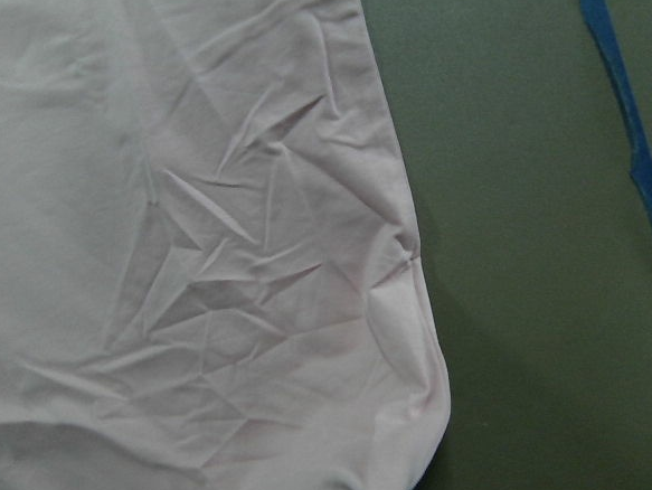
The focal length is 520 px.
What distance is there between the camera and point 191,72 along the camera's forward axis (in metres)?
0.237

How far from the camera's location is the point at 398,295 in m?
0.221

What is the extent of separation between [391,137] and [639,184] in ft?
0.332

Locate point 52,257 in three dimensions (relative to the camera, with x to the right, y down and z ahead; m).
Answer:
(-0.130, 0.006, 0.247)

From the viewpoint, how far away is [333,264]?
22.6 cm

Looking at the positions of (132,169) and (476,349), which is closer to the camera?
(476,349)

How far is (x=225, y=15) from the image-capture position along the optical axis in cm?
23.4

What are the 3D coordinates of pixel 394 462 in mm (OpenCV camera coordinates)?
(29, 91, 215)

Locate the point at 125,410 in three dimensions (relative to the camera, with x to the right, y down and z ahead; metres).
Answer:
(-0.093, 0.077, 0.241)

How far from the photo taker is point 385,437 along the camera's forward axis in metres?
0.219

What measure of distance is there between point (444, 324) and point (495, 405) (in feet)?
0.130

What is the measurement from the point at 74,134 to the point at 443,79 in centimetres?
17.1

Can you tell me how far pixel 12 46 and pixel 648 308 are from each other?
0.308 meters

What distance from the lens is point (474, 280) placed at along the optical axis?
8.54 inches

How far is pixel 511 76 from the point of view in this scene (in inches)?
8.45

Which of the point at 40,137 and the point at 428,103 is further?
the point at 40,137

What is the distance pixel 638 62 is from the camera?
20.7 centimetres

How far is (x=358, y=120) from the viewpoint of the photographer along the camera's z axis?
0.736 ft

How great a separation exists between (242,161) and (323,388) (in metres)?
0.107

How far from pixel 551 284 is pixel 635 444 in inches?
2.86
